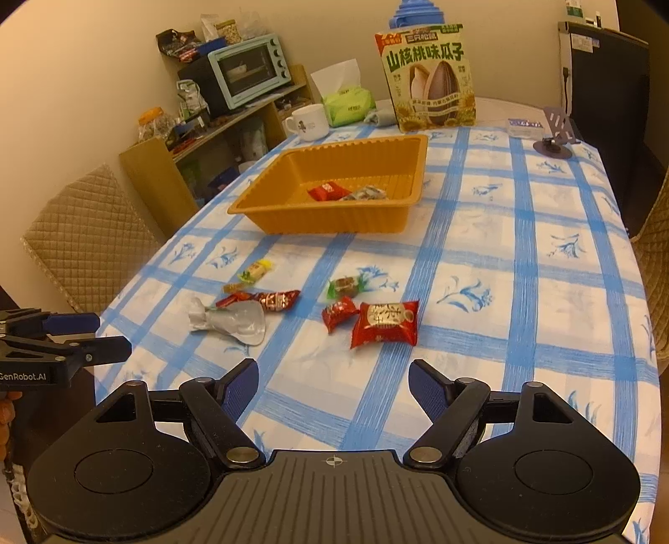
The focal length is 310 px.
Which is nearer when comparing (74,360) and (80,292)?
(74,360)

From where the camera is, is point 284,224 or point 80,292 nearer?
point 284,224

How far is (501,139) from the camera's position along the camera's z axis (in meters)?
0.54

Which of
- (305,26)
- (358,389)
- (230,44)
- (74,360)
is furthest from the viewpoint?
(305,26)

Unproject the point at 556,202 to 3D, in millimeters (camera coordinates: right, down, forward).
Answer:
(332, -130, 367)

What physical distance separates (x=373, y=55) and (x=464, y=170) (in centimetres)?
108.4

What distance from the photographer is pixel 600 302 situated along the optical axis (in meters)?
0.25

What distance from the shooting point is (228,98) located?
1.11 meters

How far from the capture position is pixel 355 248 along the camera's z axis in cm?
40.2

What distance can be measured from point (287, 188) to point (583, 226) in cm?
49.3

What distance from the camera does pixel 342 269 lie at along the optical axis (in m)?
0.38

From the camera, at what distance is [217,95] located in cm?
109.9

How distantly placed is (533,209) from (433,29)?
0.43m

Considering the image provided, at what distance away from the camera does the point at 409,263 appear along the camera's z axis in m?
0.36

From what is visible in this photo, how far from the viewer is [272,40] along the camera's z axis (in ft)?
3.81

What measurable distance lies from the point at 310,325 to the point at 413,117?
1.807ft

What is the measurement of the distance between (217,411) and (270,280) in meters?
0.34

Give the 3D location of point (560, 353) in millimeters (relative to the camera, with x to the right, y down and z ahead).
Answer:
(212, 60, 231)

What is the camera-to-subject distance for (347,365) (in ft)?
0.95

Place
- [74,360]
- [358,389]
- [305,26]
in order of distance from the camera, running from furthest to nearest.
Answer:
[305,26] → [358,389] → [74,360]

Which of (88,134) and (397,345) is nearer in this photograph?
(397,345)

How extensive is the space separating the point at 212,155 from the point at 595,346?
168.9 cm

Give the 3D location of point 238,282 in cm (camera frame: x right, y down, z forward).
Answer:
(-13.1, -1.0, 41.6)
